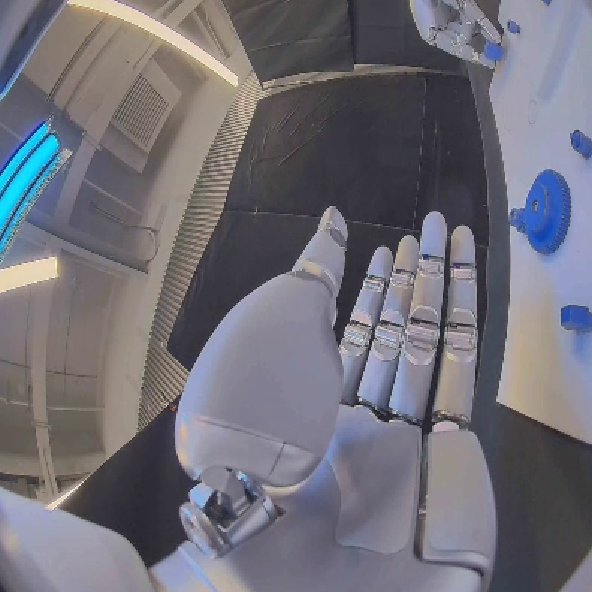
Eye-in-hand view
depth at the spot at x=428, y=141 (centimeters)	61.9
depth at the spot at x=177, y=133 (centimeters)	140.3
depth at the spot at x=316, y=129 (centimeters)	89.5
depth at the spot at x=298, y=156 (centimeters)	91.1
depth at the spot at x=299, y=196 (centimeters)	85.8
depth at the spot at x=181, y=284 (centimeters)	117.2
